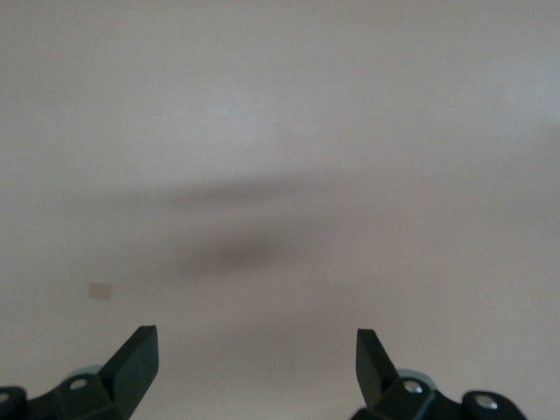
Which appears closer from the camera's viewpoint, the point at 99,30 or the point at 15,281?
the point at 99,30

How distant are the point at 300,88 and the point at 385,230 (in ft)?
0.812

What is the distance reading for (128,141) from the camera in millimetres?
450

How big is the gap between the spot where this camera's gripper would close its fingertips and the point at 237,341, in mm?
388

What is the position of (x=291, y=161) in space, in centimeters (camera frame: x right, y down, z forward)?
(1.4, -7.2, 48.6)

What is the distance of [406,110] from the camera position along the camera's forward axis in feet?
1.640

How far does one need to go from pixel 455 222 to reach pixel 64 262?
0.587 m

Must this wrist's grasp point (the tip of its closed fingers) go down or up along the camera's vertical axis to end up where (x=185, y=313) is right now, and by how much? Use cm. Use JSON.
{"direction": "down", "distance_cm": 9.2}

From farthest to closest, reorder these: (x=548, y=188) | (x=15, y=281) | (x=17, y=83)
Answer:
(x=548, y=188) → (x=15, y=281) → (x=17, y=83)

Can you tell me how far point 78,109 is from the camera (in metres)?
0.435

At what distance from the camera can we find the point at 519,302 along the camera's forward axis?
58.7 cm

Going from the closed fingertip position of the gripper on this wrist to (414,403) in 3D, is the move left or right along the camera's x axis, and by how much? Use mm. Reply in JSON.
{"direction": "right", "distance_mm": 48}

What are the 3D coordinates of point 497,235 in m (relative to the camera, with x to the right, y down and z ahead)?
(0.358, 0.041, 0.558)

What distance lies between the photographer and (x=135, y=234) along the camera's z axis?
47.1 centimetres

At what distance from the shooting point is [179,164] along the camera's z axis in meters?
0.465

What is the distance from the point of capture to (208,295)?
0.501 m

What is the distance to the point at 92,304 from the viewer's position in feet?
1.570

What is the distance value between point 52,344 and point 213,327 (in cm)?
22.6

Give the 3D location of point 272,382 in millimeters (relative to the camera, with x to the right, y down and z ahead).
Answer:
(-15, 275, 541)

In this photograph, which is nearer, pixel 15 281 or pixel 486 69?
pixel 15 281

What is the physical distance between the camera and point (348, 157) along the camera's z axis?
498 millimetres

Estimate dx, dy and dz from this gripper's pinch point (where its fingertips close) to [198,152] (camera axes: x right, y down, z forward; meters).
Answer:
(-0.105, -0.141, 0.302)

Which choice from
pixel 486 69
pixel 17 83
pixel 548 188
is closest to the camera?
pixel 17 83

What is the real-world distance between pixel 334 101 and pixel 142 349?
42.8 cm

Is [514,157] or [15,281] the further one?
[514,157]

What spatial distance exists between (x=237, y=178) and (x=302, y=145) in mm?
104

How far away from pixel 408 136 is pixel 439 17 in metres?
0.174
